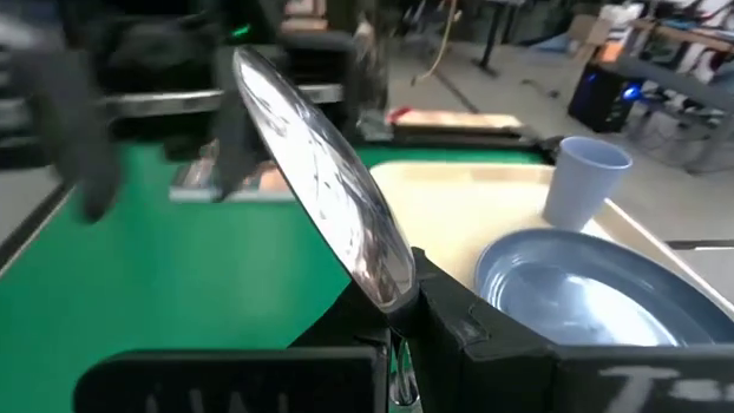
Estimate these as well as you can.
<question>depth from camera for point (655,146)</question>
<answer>299.4 cm.</answer>
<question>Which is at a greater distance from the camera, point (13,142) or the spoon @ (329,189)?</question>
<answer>Point (13,142).</answer>
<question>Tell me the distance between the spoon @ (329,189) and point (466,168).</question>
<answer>54.3 cm.</answer>
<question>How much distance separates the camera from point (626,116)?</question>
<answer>311.1 cm.</answer>
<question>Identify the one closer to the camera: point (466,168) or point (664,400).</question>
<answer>Point (664,400).</answer>
